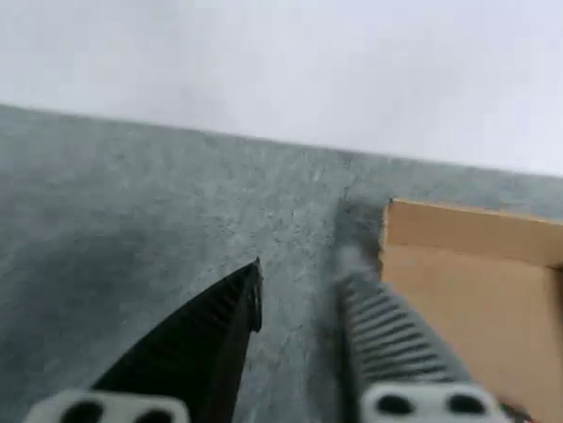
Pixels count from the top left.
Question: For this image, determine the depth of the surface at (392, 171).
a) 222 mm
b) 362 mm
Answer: b

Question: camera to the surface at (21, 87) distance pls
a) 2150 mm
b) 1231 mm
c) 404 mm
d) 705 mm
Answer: c

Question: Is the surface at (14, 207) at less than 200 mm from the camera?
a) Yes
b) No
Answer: b

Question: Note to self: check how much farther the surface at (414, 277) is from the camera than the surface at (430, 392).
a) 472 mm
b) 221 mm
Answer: b

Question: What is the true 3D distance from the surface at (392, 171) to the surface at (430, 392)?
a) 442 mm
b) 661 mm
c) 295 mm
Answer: c

